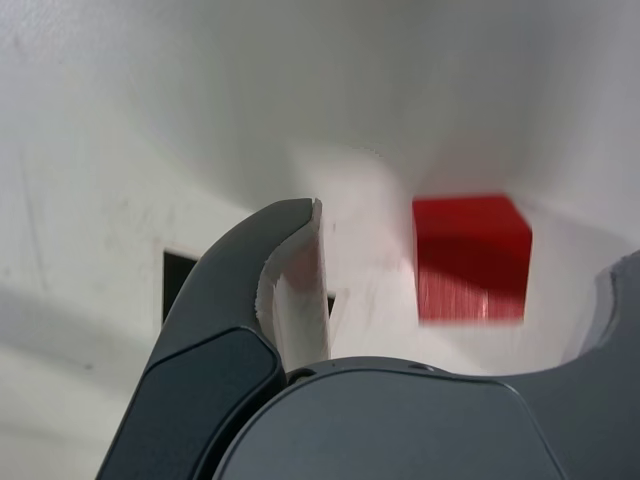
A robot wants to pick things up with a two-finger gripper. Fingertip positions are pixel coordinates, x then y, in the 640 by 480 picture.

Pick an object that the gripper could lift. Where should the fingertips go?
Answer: [[387, 249], [535, 244]]

